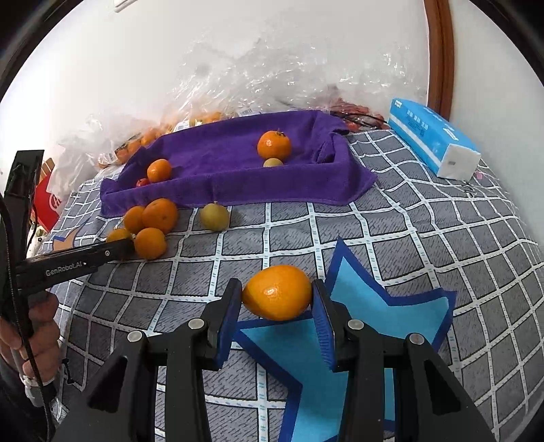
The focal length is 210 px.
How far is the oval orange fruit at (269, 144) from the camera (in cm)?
26.6
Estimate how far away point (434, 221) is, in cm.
16.1
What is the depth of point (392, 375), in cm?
9.1
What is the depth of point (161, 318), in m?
0.14
